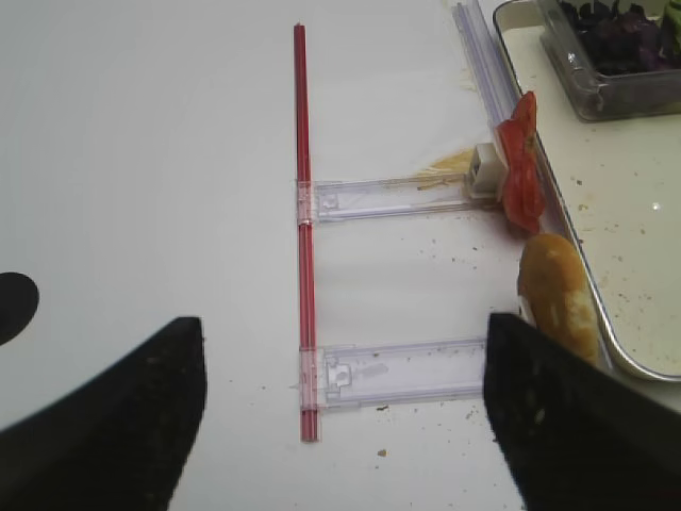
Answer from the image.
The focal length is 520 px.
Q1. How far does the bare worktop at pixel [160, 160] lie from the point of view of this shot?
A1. roughly 17.4 in

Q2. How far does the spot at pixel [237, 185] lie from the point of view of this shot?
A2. roughly 16.6 in

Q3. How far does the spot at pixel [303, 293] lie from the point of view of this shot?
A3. roughly 14.4 in

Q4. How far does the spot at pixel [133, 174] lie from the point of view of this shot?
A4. roughly 17.1 in

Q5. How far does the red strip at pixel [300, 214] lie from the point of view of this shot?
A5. roughly 15.8 in

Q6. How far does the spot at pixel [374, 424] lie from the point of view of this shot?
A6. roughly 12.4 in

